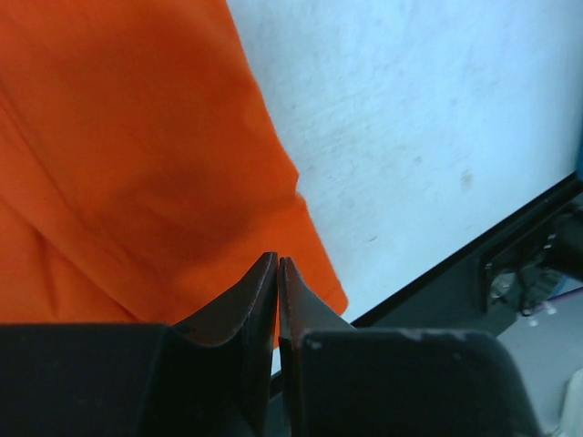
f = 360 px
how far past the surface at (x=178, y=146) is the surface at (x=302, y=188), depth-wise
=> around 44 millimeters
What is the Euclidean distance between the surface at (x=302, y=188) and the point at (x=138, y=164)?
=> around 84 millimeters
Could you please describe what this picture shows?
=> A dark gripper is held over a piece of orange fabric lying on a pale tabletop, with some blurry dark items beyond the table's edge.
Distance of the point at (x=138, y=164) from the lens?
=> around 143 millimeters
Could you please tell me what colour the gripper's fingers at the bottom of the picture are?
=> The gripper's fingers are black.
